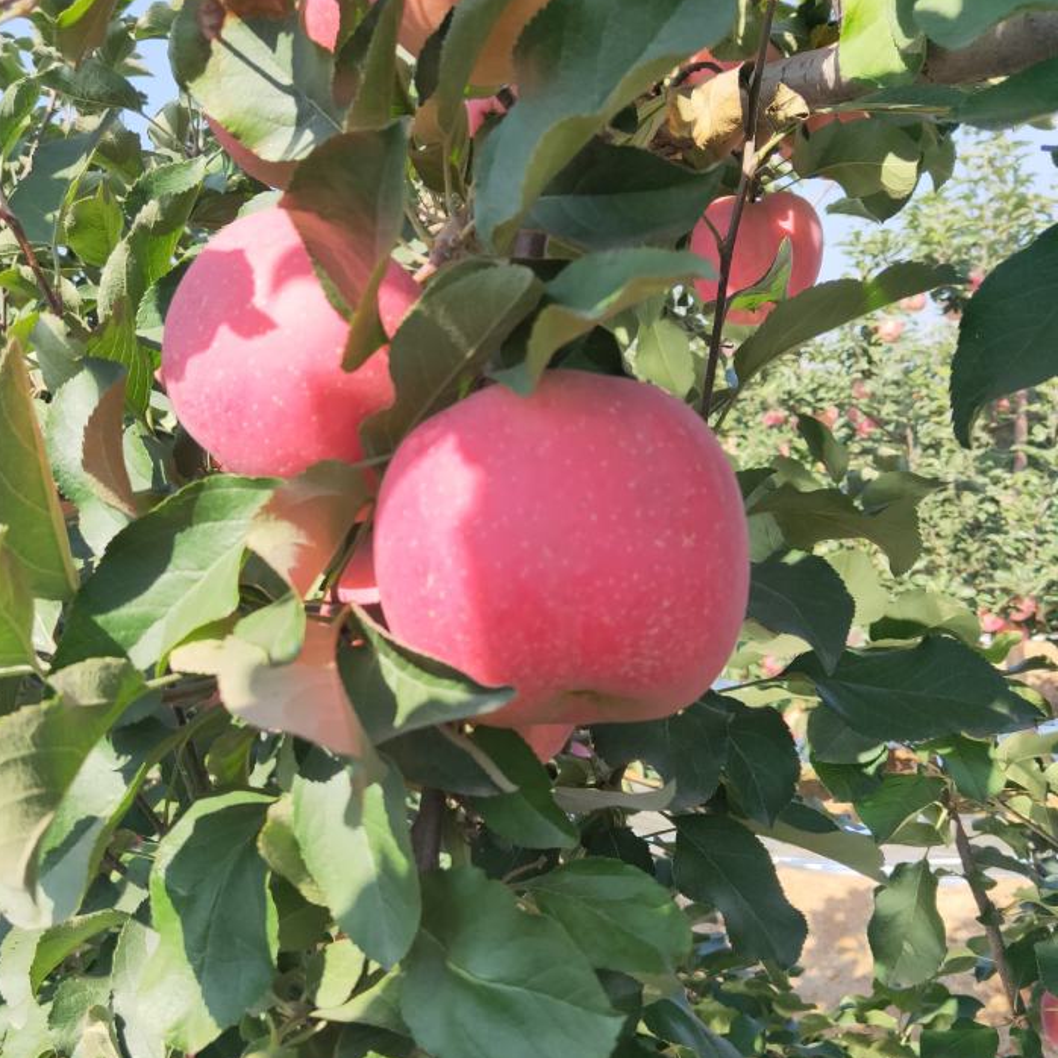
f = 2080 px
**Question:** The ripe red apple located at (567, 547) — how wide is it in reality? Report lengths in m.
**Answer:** 0.078 m

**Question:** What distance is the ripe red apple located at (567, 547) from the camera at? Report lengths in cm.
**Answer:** 42.3 cm

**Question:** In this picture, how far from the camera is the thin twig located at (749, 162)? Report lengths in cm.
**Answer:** 62.1 cm

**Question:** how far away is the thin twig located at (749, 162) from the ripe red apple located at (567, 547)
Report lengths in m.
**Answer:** 0.241 m

